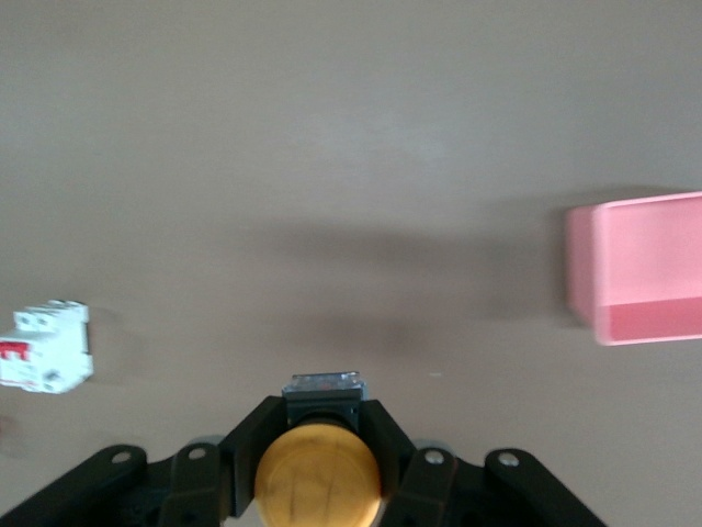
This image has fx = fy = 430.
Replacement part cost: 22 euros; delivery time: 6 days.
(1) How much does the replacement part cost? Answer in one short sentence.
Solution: The replacement part costs 22 euros.
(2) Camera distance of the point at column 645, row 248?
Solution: It's about 0.375 meters away.
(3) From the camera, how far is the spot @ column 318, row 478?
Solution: 0.130 meters.
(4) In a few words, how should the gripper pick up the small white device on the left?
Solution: Grip gently by its opposite sides.
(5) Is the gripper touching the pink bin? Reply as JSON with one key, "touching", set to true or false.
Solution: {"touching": false}
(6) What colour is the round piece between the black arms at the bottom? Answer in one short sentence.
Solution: The round piece is yellow-orange.
